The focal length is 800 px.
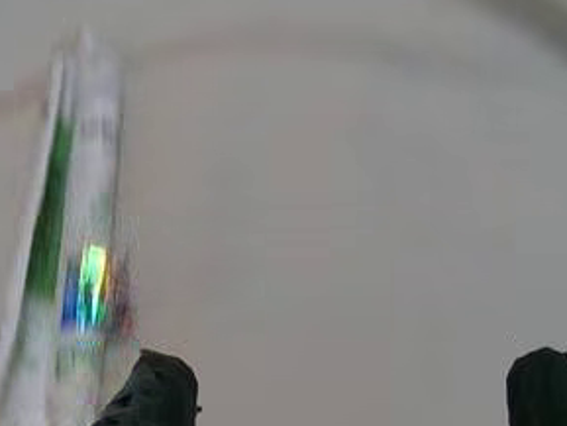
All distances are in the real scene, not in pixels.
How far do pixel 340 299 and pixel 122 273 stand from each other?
62 mm

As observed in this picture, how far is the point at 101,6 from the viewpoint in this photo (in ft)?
1.000

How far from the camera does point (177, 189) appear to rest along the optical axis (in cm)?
24.4

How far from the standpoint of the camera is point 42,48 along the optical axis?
0.952 ft

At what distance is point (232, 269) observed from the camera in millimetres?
224

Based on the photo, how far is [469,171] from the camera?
0.808 feet

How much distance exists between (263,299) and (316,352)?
0.073ft

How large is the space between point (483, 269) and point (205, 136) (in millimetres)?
97

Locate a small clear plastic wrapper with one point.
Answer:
[53, 262]

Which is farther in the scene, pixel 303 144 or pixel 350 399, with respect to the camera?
pixel 303 144

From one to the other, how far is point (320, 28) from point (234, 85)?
0.134ft

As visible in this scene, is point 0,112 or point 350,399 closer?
point 350,399

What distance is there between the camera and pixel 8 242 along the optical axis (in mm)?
234

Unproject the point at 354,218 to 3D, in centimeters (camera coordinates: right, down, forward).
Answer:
(2.1, 0.2, 23.4)

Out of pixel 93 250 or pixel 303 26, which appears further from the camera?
pixel 303 26

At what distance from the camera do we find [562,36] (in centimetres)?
28.1

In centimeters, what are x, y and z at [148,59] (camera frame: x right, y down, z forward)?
(-4.7, -5.2, 28.3)

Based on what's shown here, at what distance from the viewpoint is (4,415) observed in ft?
0.651
